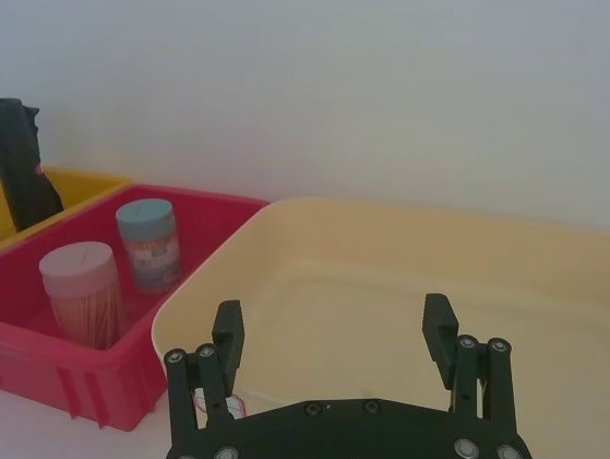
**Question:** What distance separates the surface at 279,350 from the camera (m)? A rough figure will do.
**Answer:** 0.34 m

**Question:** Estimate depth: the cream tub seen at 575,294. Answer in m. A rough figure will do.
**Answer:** 0.36 m

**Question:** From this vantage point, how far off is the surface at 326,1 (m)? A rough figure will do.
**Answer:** 0.37 m

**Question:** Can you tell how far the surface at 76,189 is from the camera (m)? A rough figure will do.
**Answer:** 0.52 m

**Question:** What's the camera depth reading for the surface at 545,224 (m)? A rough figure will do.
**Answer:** 0.35 m

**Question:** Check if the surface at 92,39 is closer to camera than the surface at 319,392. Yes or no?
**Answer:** no

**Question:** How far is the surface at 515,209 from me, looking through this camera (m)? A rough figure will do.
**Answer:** 0.39 m

